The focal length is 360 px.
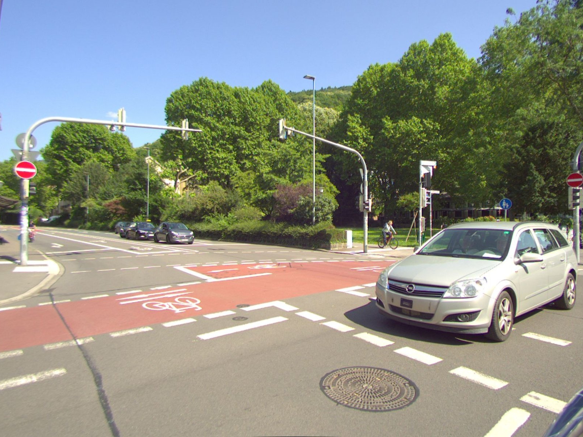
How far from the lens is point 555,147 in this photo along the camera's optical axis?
782 inches

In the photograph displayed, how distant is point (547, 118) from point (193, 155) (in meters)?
59.1

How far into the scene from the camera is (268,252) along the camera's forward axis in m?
18.1

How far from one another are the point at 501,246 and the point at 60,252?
19.9 metres

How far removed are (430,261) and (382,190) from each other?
6595 cm

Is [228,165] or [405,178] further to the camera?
[405,178]

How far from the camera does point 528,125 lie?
21.3 metres

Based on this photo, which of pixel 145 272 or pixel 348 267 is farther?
pixel 348 267

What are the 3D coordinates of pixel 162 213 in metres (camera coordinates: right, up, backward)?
(-14.47, 0.52, -40.73)

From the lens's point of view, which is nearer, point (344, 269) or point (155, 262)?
point (344, 269)

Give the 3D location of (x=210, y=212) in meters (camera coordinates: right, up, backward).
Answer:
(-7.79, 0.55, -34.71)

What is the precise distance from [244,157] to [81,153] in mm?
37104

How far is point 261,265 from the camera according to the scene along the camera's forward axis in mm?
12164

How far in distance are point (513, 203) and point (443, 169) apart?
42164 millimetres

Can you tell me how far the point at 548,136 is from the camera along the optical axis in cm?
2016

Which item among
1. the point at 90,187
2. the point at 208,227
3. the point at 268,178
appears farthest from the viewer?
the point at 90,187

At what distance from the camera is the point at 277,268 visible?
11.3 meters

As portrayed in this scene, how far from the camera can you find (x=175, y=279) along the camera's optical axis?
9.62 metres

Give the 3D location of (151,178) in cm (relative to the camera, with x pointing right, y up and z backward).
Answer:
(-1803, 500, -4670)

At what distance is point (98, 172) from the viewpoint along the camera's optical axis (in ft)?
234

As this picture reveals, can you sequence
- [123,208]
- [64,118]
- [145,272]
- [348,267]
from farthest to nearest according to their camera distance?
[123,208] → [64,118] → [348,267] → [145,272]

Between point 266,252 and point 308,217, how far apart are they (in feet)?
19.7

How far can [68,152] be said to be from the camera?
79374mm
